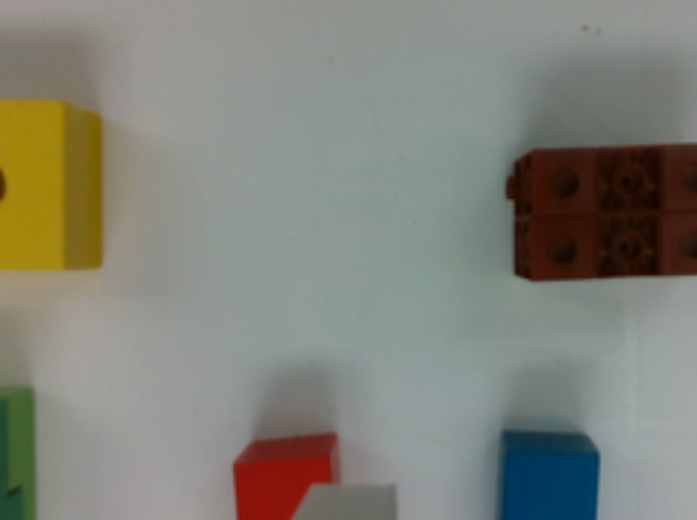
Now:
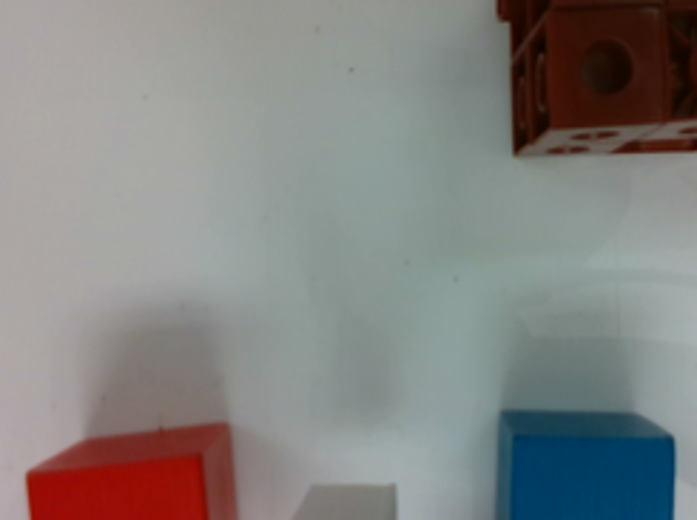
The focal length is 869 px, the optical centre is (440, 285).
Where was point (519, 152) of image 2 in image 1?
[517, 275]
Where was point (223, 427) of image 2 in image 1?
[333, 436]
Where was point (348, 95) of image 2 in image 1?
[413, 236]
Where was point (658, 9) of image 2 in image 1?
[592, 217]
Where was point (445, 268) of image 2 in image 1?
[470, 343]
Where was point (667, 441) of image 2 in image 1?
[595, 455]
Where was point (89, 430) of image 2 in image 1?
[255, 436]
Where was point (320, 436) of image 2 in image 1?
[391, 443]
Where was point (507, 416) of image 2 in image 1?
[505, 434]
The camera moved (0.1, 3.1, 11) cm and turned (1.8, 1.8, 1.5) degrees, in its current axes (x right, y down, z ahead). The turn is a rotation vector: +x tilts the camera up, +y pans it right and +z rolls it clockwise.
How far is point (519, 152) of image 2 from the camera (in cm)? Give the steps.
Match in image 1: (517, 275)
Lens distortion: small
With the camera's turn undone = (517, 275) rotated by (-1.8, -1.8, -1.5) degrees = (490, 301)
Parallax in y = 301 - 152 = 149 px
Pixels from centre = 301 - 285 = 16 px
Depth = (focal length · move down - pixels from centre · move ahead) / parallax = (869 · 3.1 - 16 · 11) / 149 = (2693.9 - 176) / 149 = 2517.9 / 149 = 16.9 cm
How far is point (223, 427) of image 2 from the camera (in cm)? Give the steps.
Match in image 1: (333, 436)
Lens distortion: small
With the camera's turn undone = (333, 436) rotated by (-1.8, -1.8, -1.5) degrees = (309, 468)
Parallax in x = 309 - 223 = 86 px
Pixels from centre = 309 - 440 = -131 px
Depth = (focal length · move right - pixels from centre · move ahead) / parallax = (869 · 0.1 - (-131) · 11) / 86 = (86.9 - (-1441)) / 86 = 1527.9 / 86 = 17.8 cm
